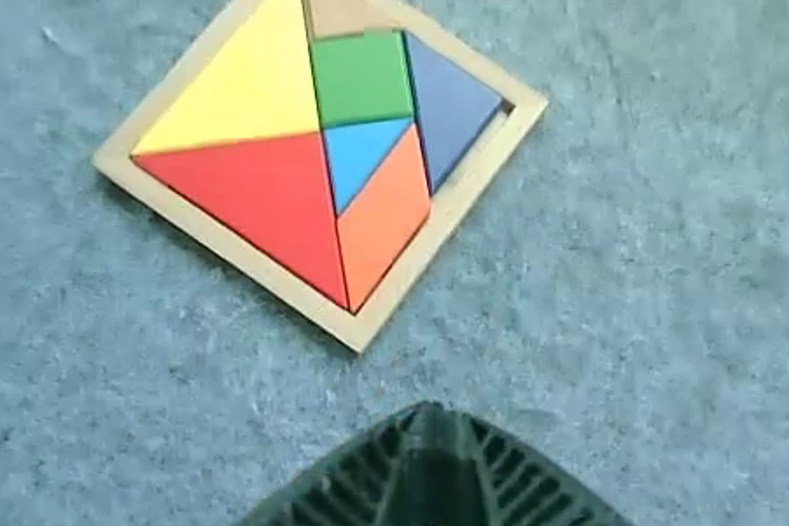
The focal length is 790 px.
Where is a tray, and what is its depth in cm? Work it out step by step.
Position in the image: (233, 243)
Endpoints: (193, 45), (455, 228)
Size in pixels = √((455 − 193)² + (228 − 45)²) = 320 px
True size ≈ 11.9 cm
Depth = focal length × true size / size in pixels = 790 × 11.9 / 320 = 29.4 cm
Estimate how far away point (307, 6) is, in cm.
30.0
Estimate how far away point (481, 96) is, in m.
0.299
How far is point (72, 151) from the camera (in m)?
0.293
